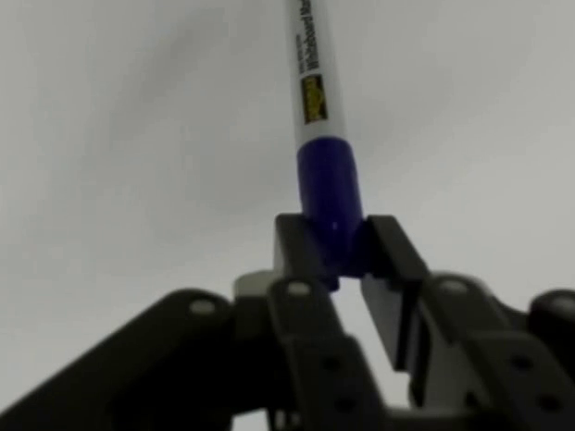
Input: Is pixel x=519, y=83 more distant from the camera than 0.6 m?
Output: No
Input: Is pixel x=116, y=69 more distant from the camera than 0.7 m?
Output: No
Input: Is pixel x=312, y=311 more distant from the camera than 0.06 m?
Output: Yes
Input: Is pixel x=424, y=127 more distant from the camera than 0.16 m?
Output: Yes
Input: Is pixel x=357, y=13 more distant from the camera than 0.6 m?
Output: No
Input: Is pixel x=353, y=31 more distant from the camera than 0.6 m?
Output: No
